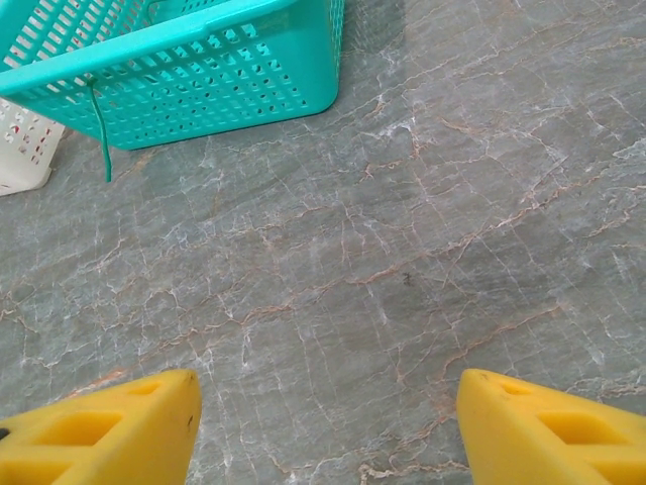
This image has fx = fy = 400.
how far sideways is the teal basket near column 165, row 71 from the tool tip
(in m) Left by 0.091 m
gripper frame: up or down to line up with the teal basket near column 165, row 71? Up
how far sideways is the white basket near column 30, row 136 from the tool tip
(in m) Left by 0.248 m
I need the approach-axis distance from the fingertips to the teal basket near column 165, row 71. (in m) 0.169 m
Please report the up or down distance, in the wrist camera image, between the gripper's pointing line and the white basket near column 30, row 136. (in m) Up by 0.006 m
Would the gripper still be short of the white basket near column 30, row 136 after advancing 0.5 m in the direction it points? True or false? False
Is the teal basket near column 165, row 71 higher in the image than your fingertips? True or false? True
